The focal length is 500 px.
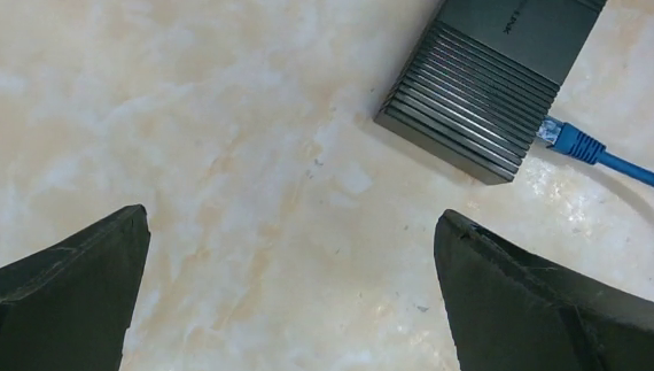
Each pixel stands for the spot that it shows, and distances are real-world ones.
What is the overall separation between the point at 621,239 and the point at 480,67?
0.12m

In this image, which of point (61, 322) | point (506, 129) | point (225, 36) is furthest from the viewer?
point (225, 36)

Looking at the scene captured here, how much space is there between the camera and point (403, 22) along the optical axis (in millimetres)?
253

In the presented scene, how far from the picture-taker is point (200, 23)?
247mm

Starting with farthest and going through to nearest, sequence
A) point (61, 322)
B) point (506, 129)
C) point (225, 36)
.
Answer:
1. point (225, 36)
2. point (506, 129)
3. point (61, 322)

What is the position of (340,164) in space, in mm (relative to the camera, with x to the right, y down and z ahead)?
(6, -11, 251)

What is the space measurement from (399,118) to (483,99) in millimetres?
38

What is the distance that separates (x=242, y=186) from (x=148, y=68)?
7.8 cm

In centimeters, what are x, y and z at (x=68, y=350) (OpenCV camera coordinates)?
(-5.1, 3.3, 9.6)

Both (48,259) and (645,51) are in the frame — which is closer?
(48,259)

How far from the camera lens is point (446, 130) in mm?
226

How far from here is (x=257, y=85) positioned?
9.77 inches

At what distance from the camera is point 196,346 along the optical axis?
0.25 meters

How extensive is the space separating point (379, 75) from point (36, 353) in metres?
0.20

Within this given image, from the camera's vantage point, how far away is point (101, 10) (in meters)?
0.24

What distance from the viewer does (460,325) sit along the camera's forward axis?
0.13 m

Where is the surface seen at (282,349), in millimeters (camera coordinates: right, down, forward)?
(-22, 81, 248)

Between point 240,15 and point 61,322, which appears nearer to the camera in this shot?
point 61,322

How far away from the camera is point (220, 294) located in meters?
0.25

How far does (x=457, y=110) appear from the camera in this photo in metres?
0.23

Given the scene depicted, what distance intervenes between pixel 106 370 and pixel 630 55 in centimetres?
27.4

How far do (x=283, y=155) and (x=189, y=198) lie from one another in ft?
0.17

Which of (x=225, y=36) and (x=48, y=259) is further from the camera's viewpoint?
(x=225, y=36)
